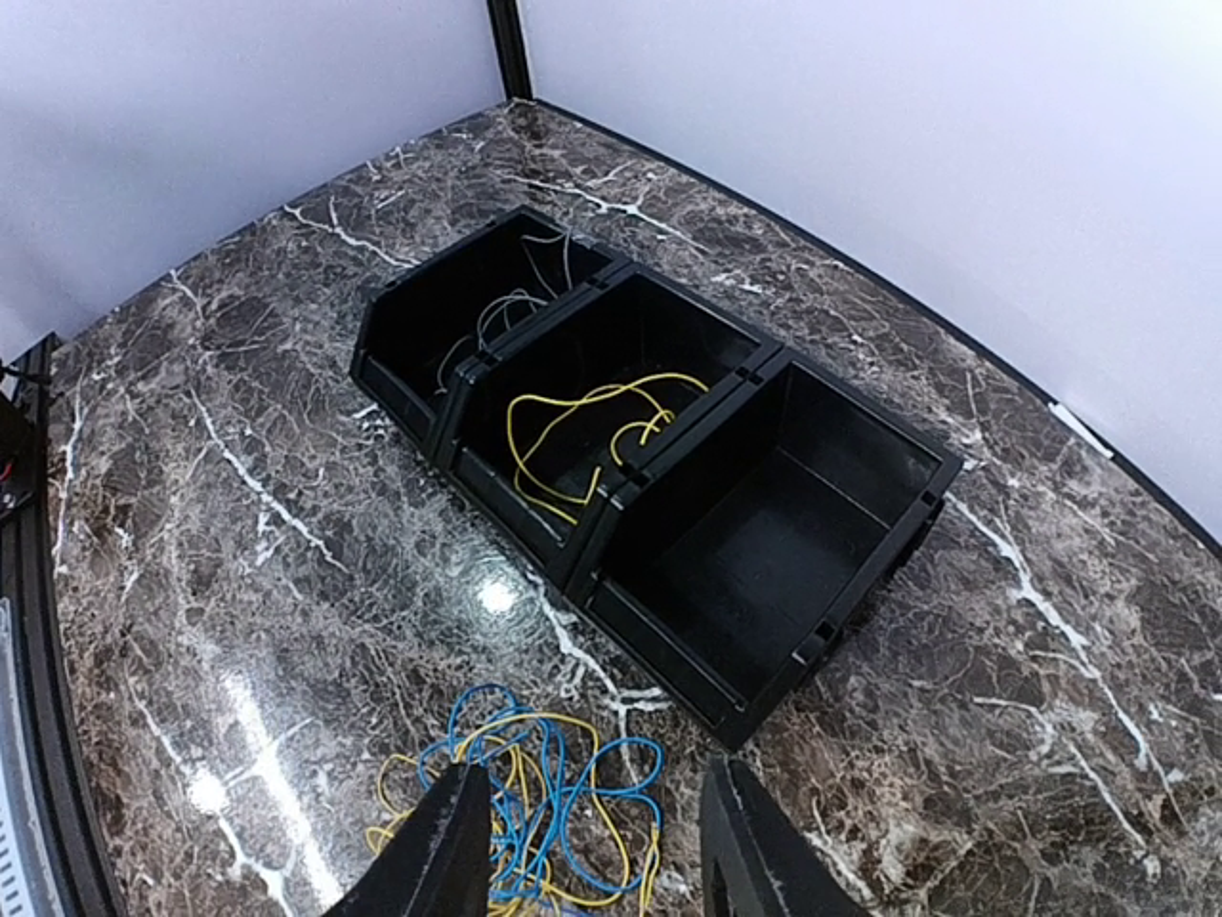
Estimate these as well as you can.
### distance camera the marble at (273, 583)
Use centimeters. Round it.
Approximately 39 centimeters.

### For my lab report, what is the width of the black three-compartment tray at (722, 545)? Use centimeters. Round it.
Approximately 18 centimeters.

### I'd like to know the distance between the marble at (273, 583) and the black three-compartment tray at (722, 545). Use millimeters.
Approximately 286 millimeters.

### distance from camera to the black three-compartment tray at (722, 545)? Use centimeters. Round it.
Approximately 37 centimeters.

